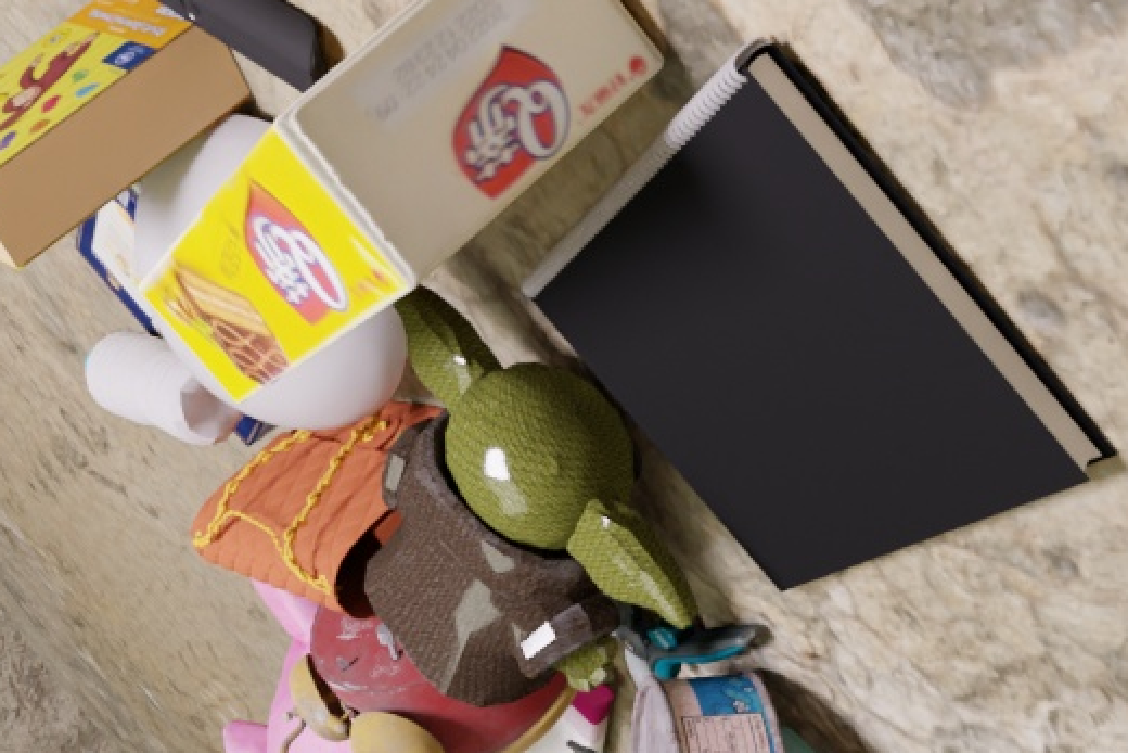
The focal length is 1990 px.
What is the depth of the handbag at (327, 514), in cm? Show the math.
Edges: (403, 400), (303, 598)
Real size ~ 10.4 cm
Size in the image = sqrt((403 - 303)**2 + (598 - 400)**2) = 222 px
Depth = focal length * real size / size in the image = 1990 * 10.4 / 222 = 93.2 cm
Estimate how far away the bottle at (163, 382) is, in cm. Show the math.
Edges: (86, 356), (242, 419)
Real size ~ 8.5 cm
Size in the image = sqrt((242 - 86)**2 + (419 - 356)**2) = 168 px
Depth = focal length * real size / size in the image = 1990 * 8.5 / 168 = 100.7 cm
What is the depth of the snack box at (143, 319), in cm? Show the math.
Edges: (115, 197), (252, 444)
Real size ~ 14.0 cm
Size in the image = sqrt((252 - 115)**2 + (444 - 197)**2) = 282 px
Depth = focal length * real size / size in the image = 1990 * 14.0 / 282 = 98.8 cm
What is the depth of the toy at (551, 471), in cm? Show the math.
Edges: (444, 300), (444, 693)
Real size ~ 15.7 cm
Size in the image = 693 - 300 = 393 px
Depth = focal length * real size / size in the image = 1990 * 15.7 / 393 = 79.5 cm
